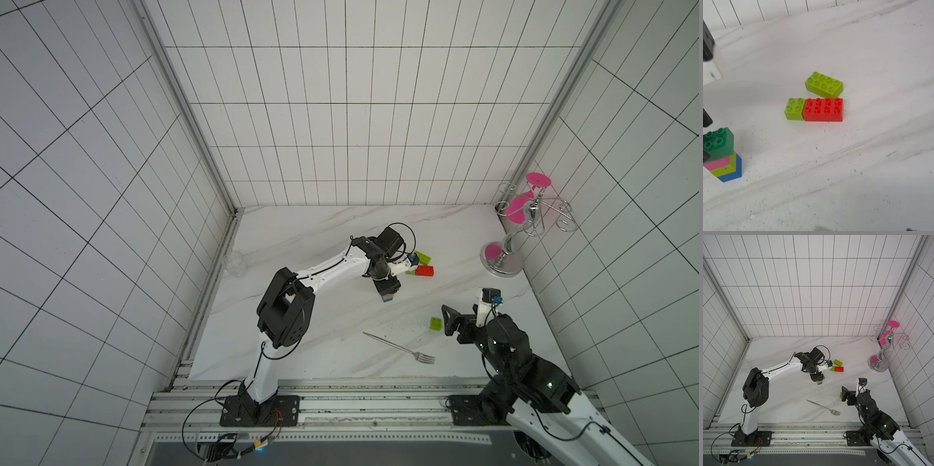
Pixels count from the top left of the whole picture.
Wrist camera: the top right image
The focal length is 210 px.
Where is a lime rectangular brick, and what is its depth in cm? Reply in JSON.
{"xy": [824, 85], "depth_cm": 37.7}
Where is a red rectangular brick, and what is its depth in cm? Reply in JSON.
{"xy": [824, 109], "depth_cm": 33.9}
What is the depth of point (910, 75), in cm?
36.9
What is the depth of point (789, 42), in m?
0.522
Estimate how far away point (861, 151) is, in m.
0.308
